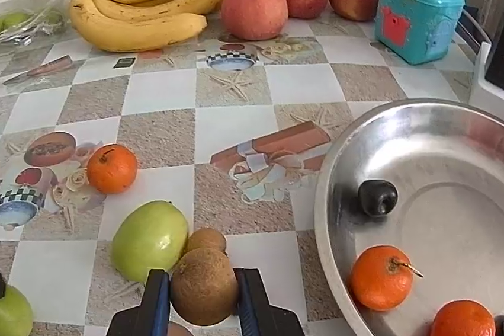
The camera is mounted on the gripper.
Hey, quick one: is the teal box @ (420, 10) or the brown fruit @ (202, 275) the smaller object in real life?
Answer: brown fruit
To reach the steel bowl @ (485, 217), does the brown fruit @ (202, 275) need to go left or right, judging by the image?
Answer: right
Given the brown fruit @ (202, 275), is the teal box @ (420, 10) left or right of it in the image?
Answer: right
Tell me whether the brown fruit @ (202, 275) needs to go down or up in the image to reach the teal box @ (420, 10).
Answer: up
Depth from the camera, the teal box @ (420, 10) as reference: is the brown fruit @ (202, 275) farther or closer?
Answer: closer
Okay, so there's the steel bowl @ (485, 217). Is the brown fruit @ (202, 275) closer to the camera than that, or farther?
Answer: closer
